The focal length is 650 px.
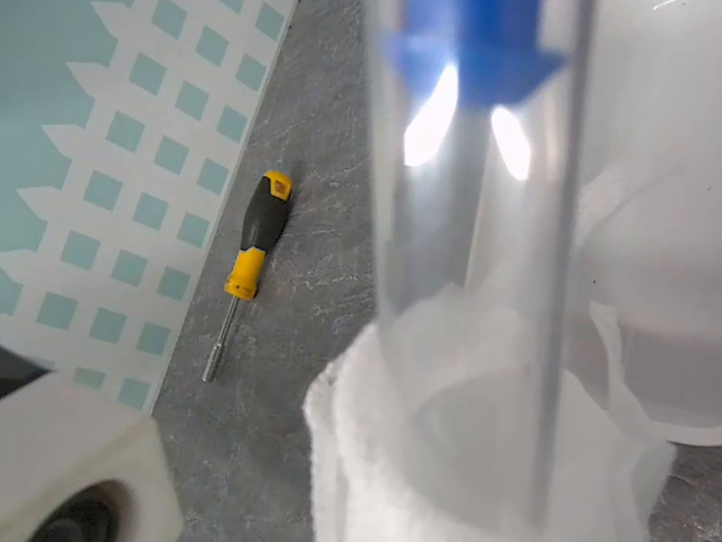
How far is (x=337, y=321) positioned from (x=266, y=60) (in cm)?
40.1

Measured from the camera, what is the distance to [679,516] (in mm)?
273

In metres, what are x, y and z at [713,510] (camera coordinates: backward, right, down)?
(-0.263, 0.157, 0.099)

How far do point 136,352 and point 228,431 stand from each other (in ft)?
0.733

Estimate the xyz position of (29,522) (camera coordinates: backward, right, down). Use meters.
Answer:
(-0.085, -0.040, 0.029)

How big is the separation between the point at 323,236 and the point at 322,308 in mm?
60

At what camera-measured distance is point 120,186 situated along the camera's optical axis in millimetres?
713

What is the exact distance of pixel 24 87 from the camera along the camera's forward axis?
0.653 metres

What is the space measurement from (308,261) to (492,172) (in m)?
0.482

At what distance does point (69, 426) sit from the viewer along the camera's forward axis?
96 mm

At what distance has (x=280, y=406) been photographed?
1.706 ft

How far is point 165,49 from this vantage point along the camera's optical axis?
724 mm

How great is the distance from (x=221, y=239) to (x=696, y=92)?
1.534 ft

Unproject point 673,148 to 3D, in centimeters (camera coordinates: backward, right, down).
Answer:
(-33.1, 16.8, -6.1)

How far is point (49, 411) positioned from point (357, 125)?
48.3 cm

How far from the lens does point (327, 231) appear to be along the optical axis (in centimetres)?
54.7

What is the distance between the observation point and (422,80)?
0.078 meters

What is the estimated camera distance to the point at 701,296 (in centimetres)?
29.6
